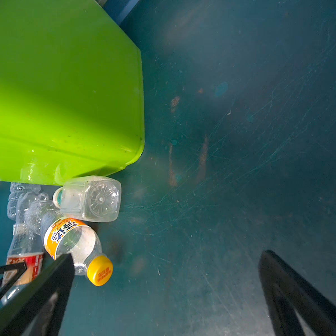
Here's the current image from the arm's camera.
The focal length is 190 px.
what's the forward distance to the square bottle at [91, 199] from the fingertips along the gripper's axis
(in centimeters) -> 14.2 cm
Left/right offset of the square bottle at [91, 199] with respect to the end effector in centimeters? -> left: 9.2 cm
